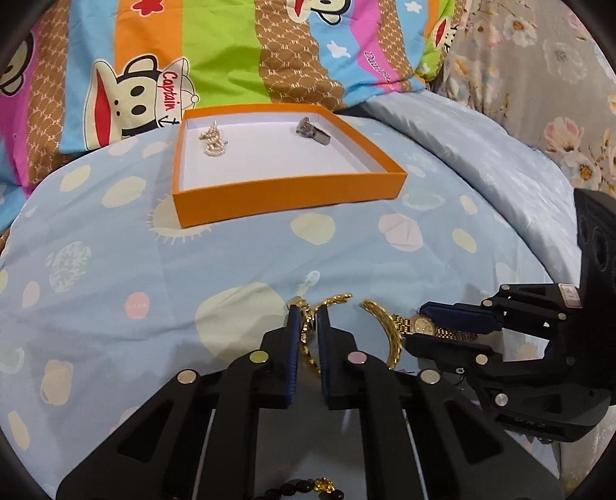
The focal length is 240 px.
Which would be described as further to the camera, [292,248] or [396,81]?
[396,81]

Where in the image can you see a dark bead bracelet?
(303, 487)

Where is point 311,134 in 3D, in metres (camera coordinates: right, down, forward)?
(0.005, -0.153, 0.290)

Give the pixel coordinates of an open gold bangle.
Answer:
(389, 330)

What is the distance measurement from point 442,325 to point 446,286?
0.140 ft

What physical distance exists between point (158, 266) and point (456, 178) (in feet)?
1.31

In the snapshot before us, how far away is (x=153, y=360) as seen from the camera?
0.10 metres

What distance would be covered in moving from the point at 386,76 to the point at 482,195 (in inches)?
16.09

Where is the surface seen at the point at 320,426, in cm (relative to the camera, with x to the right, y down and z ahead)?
(0.7, 9.0, 9.6)

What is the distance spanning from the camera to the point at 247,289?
0.14 meters

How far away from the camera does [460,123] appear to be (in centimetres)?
48.9

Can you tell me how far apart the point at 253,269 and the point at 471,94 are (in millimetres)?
1270

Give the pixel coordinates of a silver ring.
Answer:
[313, 130]

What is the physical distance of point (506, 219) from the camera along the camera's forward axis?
0.27 meters

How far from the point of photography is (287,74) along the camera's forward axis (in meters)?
0.38

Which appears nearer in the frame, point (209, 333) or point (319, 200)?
point (209, 333)

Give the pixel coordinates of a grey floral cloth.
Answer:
(539,77)

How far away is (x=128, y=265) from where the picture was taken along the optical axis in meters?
0.13

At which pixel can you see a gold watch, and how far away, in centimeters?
(421,325), 13.7 centimeters

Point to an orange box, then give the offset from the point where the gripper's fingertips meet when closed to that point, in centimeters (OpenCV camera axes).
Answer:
[285, 194], offset (-1.7, -7.6, 4.4)

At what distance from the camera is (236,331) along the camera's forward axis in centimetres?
12.2

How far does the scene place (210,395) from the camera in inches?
2.43
